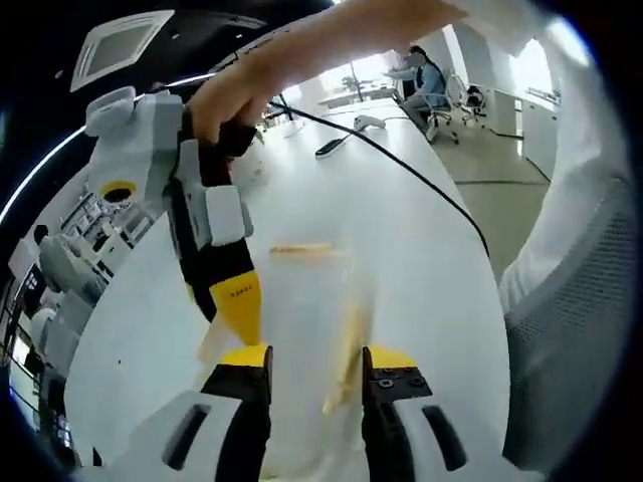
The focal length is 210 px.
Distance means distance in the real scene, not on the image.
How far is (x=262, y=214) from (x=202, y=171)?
33.4 centimetres

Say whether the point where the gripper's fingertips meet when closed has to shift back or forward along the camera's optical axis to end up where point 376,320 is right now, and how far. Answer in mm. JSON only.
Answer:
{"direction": "forward", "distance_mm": 70}

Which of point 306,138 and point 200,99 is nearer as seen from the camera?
point 200,99

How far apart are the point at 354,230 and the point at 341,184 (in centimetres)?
15.8

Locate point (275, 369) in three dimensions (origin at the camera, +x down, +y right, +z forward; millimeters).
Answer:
(122, -44, 188)

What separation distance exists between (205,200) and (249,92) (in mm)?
88

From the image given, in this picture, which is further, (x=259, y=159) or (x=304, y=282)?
(x=259, y=159)

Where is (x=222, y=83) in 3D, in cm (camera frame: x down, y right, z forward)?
(-11.5, -6.8, 10.3)

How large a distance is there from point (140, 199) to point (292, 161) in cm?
60.4

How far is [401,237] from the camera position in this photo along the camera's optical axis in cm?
26.1

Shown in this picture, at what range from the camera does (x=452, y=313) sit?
0.547ft

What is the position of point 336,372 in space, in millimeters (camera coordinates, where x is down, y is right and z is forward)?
(111, 15, 169)

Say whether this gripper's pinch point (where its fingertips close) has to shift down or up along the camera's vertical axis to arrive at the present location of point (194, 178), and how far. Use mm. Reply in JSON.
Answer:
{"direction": "up", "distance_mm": 92}

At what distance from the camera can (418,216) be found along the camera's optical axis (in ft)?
0.91

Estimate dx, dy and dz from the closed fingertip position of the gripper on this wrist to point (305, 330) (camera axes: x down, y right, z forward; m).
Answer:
(0.035, -0.012, 0.087)

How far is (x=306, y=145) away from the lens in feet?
2.53

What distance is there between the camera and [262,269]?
1.010 feet

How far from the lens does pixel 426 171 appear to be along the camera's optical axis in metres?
0.36

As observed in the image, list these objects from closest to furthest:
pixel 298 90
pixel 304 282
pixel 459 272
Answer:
pixel 459 272 < pixel 304 282 < pixel 298 90

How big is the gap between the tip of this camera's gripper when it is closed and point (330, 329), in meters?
0.09

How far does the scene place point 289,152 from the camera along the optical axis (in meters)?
0.78

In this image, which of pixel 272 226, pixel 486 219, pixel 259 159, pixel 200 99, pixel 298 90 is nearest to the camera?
pixel 200 99

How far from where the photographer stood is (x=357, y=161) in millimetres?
487

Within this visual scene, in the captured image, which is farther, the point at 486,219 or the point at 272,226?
the point at 486,219

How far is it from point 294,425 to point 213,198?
0.19m

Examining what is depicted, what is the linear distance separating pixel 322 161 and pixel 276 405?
56.6 cm

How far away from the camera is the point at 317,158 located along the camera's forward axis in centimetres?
58.9
